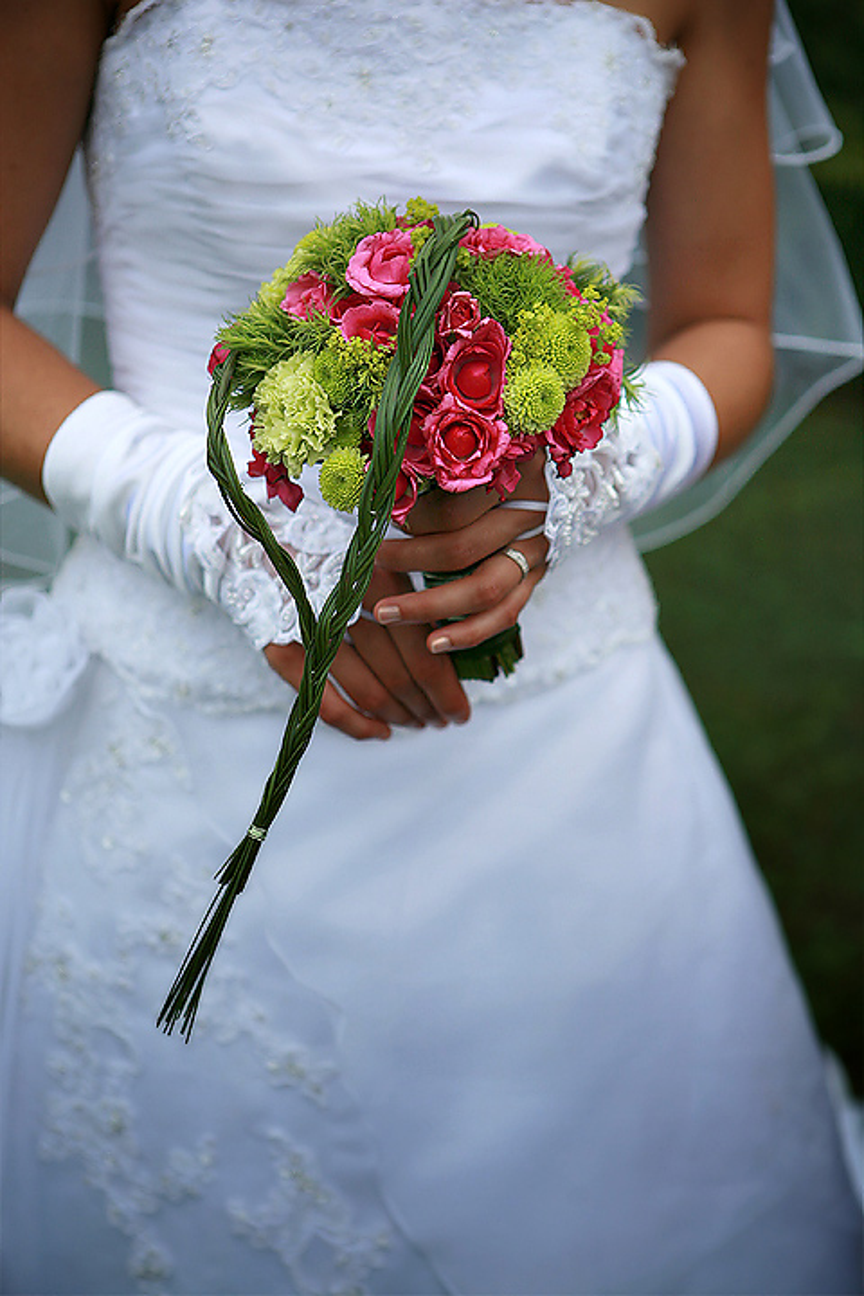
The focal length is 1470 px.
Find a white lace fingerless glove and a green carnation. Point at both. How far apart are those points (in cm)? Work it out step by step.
White lace fingerless glove: pixel (184, 517), depth ≈ 78.2 cm
Green carnation: pixel (292, 414), depth ≈ 65.9 cm
Gap across the image ≈ 7.8 cm
Depth gap = 78.2 - 65.9 = 12.3 cm
Distance = sqrt(gap across the image^2 + depth gap^2) = sqrt(7.8^2 + 12.3^2) = 14.6 cm
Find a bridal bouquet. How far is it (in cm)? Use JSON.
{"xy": [396, 422], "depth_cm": 62.8}
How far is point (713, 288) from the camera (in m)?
0.988
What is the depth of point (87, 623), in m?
0.875
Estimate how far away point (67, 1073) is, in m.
0.875
